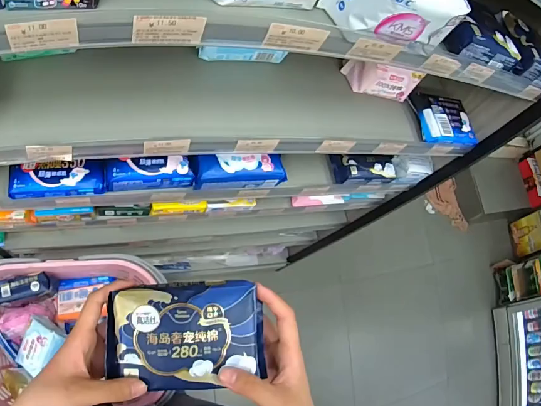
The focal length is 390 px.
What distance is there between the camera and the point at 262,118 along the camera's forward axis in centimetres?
51.4

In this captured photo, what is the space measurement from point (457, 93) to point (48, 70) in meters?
0.707

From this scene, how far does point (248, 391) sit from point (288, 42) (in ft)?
0.973

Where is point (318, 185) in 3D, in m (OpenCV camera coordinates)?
(0.090, -0.033, 0.714)

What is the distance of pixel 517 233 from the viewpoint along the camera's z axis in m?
2.164

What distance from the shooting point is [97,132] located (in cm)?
41.4

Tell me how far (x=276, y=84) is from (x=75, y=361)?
43.9cm

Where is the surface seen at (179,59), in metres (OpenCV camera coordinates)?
(-0.120, -0.202, 0.503)

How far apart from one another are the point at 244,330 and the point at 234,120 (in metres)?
0.278

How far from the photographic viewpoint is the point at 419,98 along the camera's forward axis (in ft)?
2.031

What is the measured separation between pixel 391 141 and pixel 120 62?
0.412 m

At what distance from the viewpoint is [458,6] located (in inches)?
11.40

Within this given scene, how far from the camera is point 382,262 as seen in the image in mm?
1686

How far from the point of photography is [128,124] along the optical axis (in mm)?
432

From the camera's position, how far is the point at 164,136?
0.438m

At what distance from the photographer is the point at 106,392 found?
26.3 cm

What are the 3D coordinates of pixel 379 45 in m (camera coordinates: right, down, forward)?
(0.111, -0.146, 0.337)
